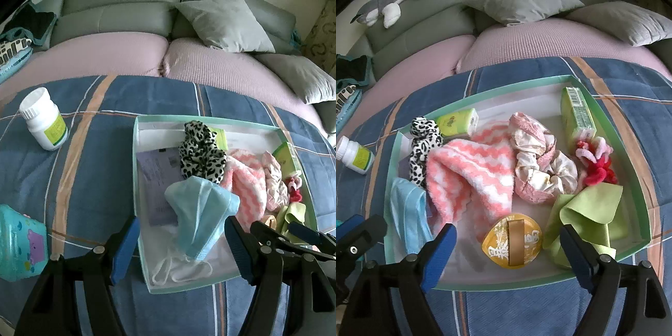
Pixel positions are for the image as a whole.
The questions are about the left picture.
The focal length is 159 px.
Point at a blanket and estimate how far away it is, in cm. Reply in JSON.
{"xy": [99, 159], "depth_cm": 20.4}
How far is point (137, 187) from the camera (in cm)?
18.5
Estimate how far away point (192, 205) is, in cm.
14.5
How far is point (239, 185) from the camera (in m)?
0.188
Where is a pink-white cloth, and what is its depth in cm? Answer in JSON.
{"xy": [243, 191], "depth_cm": 19.0}
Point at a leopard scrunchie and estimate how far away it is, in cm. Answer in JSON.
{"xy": [202, 152], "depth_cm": 19.2}
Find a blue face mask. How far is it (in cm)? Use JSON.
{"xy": [202, 219], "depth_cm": 14.4}
